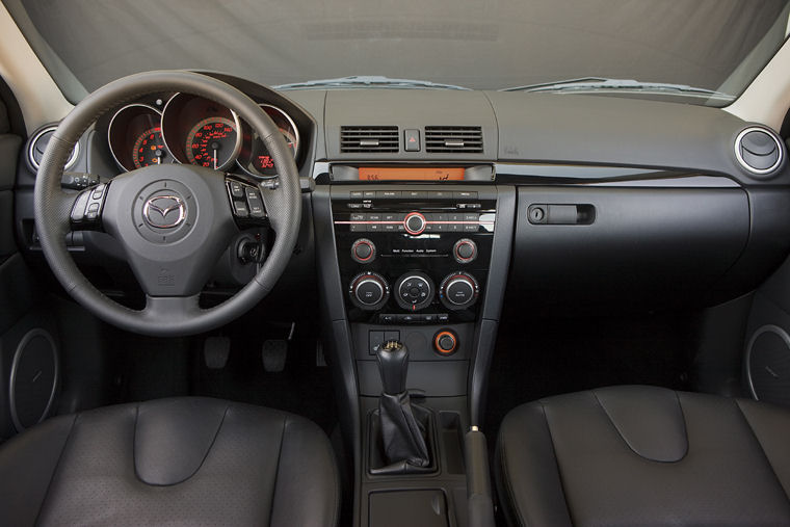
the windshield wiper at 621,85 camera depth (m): 1.43
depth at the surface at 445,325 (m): 1.31
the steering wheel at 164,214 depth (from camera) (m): 1.04
